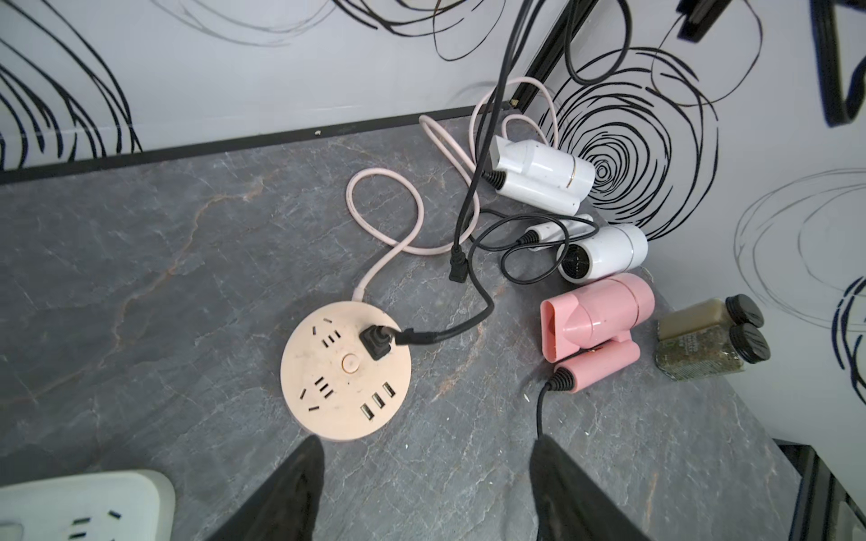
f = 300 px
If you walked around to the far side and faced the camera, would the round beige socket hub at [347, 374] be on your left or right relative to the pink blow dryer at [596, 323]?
Right
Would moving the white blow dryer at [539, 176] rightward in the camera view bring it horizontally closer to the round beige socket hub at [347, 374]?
No
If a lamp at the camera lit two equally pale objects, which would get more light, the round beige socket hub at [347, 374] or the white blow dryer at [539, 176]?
The round beige socket hub
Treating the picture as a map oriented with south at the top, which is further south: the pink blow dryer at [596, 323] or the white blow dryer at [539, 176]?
The white blow dryer
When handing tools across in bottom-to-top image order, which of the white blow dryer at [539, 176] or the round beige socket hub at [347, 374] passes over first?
The round beige socket hub
